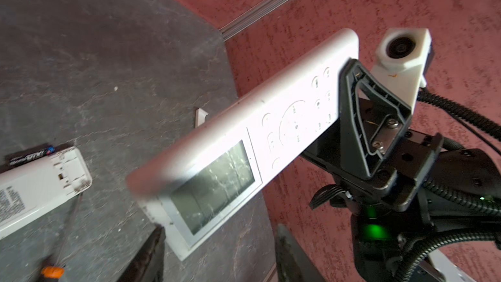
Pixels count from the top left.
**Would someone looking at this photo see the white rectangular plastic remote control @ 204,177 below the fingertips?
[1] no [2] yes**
1

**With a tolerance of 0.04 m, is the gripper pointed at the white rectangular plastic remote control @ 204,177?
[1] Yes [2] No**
1

